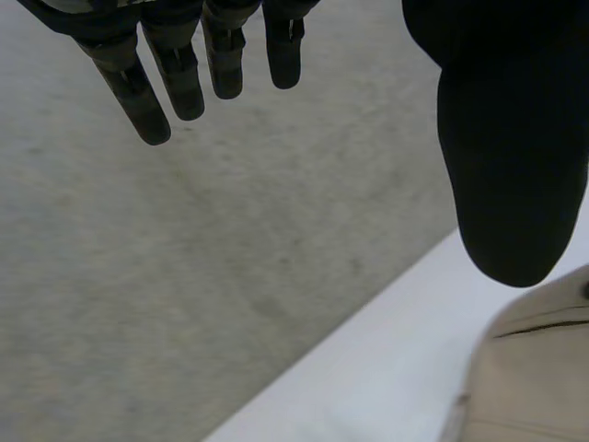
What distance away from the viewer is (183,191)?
0.580m

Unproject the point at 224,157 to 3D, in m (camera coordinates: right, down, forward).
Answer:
(-0.121, -0.114, 0.612)

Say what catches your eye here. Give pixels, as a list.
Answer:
- shorts (538, 369)

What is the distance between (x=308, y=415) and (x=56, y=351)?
0.350m

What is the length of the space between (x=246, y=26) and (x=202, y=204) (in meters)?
0.352

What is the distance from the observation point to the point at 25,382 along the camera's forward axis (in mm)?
469

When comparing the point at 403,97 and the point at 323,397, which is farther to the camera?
the point at 403,97

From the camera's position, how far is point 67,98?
0.540 meters

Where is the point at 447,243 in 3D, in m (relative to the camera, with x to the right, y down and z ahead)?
(0.301, 0.038, 0.711)

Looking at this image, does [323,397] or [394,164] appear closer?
[323,397]

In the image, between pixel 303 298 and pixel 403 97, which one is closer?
pixel 303 298

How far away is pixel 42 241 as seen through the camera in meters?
0.500

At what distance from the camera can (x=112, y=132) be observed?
0.556 m

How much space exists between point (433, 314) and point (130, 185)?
47.9cm

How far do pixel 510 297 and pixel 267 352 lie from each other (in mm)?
362

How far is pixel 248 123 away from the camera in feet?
2.092

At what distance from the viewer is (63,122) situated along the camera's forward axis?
1.747ft

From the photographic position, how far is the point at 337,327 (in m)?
0.635
